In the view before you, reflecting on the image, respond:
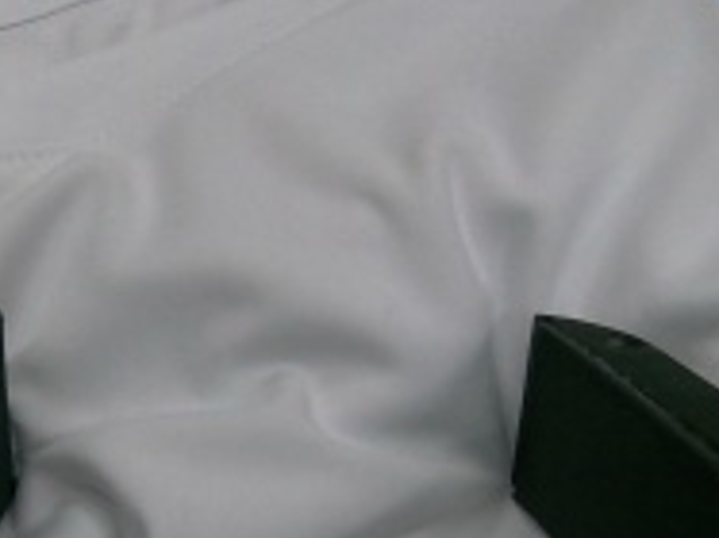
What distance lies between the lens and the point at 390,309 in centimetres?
9.6

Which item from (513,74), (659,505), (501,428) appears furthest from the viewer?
(513,74)

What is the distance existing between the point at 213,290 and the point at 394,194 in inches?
0.98

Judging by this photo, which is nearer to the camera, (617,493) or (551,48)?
(617,493)

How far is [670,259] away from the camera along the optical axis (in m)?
0.105

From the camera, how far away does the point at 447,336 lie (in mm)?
96

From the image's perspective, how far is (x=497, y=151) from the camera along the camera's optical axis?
109 mm

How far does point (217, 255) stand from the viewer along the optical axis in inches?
3.74

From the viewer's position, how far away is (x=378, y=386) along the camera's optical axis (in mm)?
94

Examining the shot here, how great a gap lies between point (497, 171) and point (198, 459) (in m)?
0.050

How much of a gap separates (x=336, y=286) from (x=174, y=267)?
1.8cm

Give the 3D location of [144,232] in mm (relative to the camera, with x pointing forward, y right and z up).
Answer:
(96, -25, 4)

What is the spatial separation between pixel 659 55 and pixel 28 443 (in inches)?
3.80

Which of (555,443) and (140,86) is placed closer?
(555,443)

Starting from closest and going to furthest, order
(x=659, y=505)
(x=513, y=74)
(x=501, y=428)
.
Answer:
1. (x=659, y=505)
2. (x=501, y=428)
3. (x=513, y=74)

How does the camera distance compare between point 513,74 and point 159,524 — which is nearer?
point 159,524

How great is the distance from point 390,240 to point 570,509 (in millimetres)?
35

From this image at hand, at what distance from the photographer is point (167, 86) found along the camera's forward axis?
0.115m

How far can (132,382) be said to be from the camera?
0.090 meters

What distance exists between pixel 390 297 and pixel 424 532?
0.085ft

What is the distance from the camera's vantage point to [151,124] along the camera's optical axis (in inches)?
4.26

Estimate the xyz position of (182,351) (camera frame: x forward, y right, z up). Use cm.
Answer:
(9.2, -2.0, -0.9)

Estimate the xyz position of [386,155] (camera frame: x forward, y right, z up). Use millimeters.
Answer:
(106, 3, 14)
